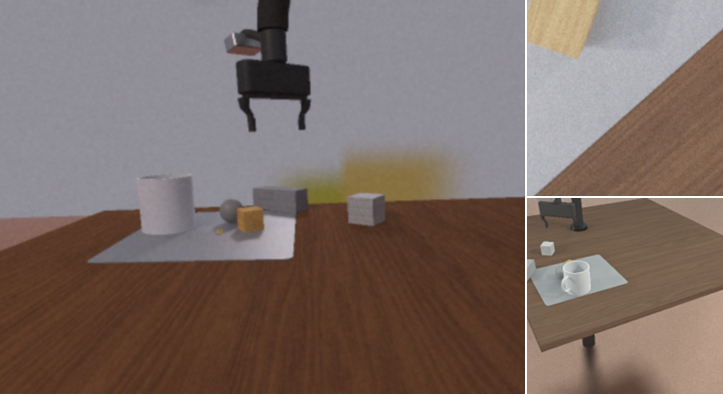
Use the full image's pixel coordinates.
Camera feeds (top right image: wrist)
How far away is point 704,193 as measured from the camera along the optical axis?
0.32 meters

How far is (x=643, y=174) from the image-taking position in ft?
1.05

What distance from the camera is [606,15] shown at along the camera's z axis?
0.29 m

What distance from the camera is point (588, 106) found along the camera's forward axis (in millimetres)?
305
